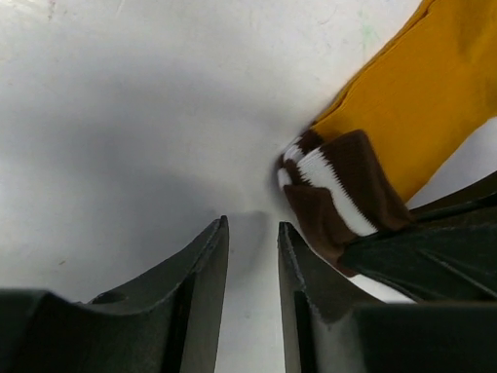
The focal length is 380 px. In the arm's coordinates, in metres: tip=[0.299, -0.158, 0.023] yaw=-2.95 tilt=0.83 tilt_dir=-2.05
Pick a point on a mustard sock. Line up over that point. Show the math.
Mustard sock: at (488, 47)
Where the gripper would land: (234, 217)
Gap right in the image ~ 0.162 m
Gap up in the image ~ 0.077 m
Image right, in the arm's axes = (cos(yaw), sin(yaw)) = (cos(-2.95), sin(-2.95)) = (-0.982, -0.190)
Image up, in the arm's axes = (-sin(yaw), cos(yaw)) = (0.190, -0.982)
Move = gap right * image right + gap up * image up = 0.162 * (-0.982, -0.190) + 0.077 * (0.190, -0.982) = (-0.144, -0.106) m
Target = tip + move = (0.299, -0.158) + (-0.144, -0.106) = (0.155, -0.264) m
Length of the move = sqrt((-0.144)**2 + (-0.106)**2) = 0.179 m
Lined up already (within 0.02 m)? 0.179 >= 0.02, so no
